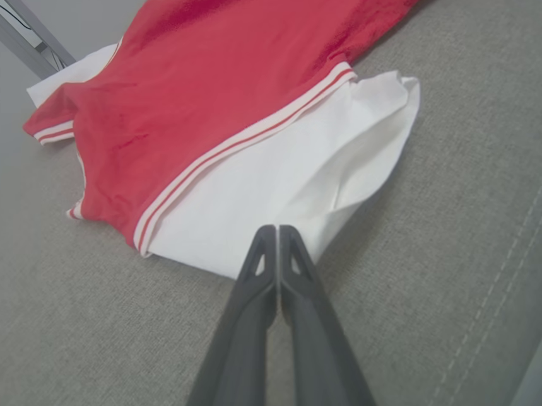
Of the spot at x=517, y=50 and the spot at x=127, y=392, the one with the larger depth is the spot at x=517, y=50.
The spot at x=151, y=335 sits 14.0 cm from the camera.
The scene depth at the spot at x=63, y=398 is 13.5 cm.
Measured in 3D, the distance from the spot at x=127, y=392 to the spot at x=63, y=398 is 3.3 cm.
The camera is separated from the spot at x=181, y=169 by 18.1 cm.
Seen from the camera, the spot at x=204, y=96 lies at a depth of 21.8 cm.
The spot at x=181, y=169 and the spot at x=204, y=96 are 6.7 cm apart.
The spot at x=311, y=35 is at a depth of 21.8 cm.
